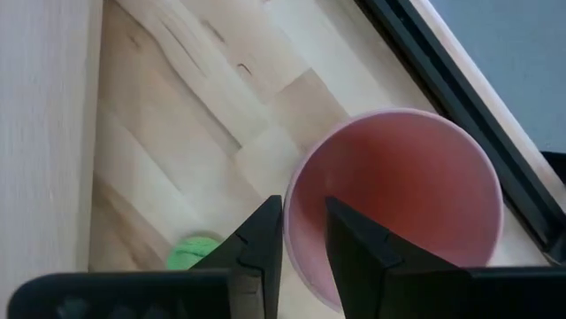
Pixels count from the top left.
From the end effector fingertips to the salmon-pink cup at (399,204) it is 6.6 cm.
